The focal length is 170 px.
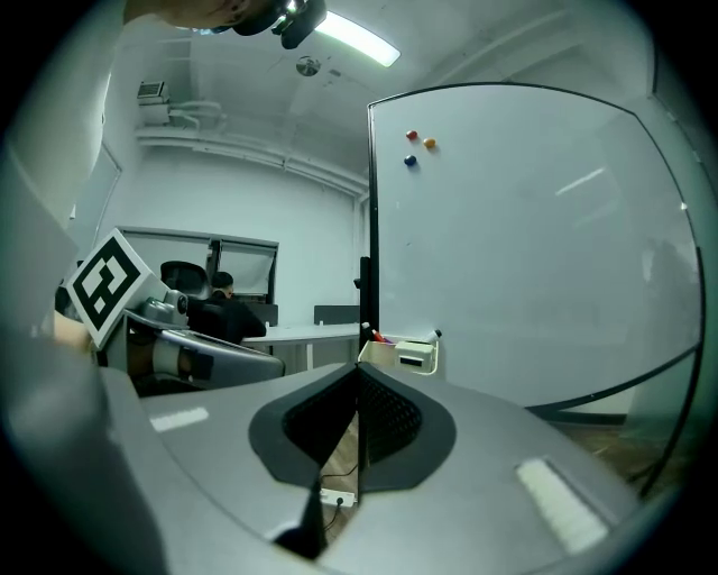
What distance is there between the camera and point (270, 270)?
2091mm

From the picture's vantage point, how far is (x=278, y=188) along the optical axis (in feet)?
6.418

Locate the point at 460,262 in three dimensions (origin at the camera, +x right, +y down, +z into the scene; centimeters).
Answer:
(18.9, -3.9, 28.1)

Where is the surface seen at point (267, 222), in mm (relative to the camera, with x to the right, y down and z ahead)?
(-1131, -759, 1908)

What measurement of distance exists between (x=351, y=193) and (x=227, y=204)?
1768 millimetres

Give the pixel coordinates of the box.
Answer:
[403,352]

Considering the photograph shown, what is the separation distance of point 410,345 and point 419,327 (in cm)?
8.4

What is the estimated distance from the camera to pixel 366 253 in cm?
257.0

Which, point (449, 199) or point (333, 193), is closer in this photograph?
point (449, 199)

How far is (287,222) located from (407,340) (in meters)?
2.202

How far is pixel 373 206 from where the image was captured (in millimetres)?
374

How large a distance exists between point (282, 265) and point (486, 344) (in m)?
2.136

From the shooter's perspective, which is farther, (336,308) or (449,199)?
(336,308)

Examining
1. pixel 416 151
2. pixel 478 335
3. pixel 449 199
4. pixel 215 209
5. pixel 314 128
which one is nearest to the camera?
pixel 478 335

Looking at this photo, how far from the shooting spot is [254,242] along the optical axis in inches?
73.77

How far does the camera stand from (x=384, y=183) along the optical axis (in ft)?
1.209

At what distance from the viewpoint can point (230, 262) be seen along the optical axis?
1808mm

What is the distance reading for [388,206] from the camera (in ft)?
1.176
